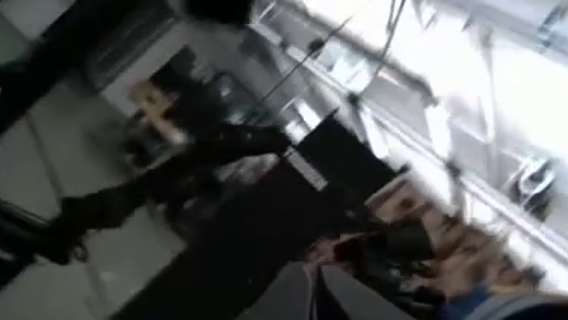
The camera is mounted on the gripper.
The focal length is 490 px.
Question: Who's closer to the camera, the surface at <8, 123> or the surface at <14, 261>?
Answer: The surface at <8, 123>

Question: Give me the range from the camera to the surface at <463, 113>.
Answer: Around 4392 millimeters

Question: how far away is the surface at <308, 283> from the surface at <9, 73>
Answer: Around 701 millimeters

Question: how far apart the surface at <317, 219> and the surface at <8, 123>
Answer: Around 1891 millimeters

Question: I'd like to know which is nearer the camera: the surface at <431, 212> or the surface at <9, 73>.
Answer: The surface at <9, 73>

